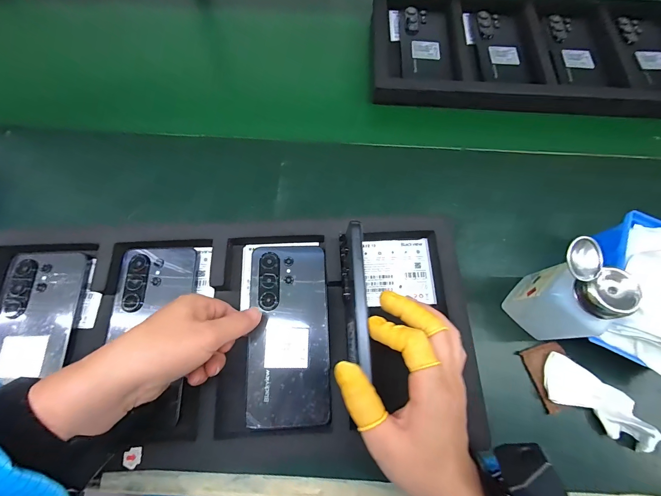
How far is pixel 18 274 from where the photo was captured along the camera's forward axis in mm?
301

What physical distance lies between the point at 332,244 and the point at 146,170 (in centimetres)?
25.1

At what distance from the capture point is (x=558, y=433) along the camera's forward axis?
28.7 centimetres

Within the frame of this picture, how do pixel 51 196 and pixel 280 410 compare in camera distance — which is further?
pixel 51 196

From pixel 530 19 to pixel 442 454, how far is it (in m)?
0.632

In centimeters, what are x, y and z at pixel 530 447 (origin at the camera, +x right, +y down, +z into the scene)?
(12.9, 12.9, 19.4)

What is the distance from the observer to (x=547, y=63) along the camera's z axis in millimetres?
451

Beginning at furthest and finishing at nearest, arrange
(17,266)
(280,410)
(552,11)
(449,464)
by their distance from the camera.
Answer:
1. (552,11)
2. (17,266)
3. (280,410)
4. (449,464)

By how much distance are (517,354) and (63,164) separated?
0.567 metres

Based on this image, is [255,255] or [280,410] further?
[255,255]

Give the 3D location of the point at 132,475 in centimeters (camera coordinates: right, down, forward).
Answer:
(-17.8, 20.5, 26.7)

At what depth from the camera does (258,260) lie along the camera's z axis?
311 mm

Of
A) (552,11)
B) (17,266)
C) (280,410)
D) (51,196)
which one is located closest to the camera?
(280,410)

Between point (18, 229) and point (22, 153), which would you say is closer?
point (18, 229)

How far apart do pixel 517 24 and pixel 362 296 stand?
1.777 feet

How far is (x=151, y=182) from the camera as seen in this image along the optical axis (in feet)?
1.196

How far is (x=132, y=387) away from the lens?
0.191 meters

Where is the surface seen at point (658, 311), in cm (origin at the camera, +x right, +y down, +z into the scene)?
(34.7, 6.8, 31.9)

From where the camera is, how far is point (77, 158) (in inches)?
14.51

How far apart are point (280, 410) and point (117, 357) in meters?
0.144

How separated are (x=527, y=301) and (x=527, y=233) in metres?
0.105

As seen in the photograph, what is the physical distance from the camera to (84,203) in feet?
1.143

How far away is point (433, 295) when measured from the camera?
1.041 feet
